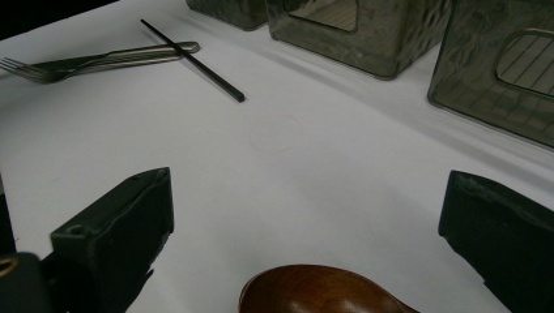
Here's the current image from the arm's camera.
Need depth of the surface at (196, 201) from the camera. 17.5 centimeters
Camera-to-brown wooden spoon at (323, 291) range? 11.8 centimeters
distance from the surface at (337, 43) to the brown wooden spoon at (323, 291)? 20.1 centimeters
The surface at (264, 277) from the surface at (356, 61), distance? 19.0 centimeters
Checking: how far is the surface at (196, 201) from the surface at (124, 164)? 7.3 centimeters
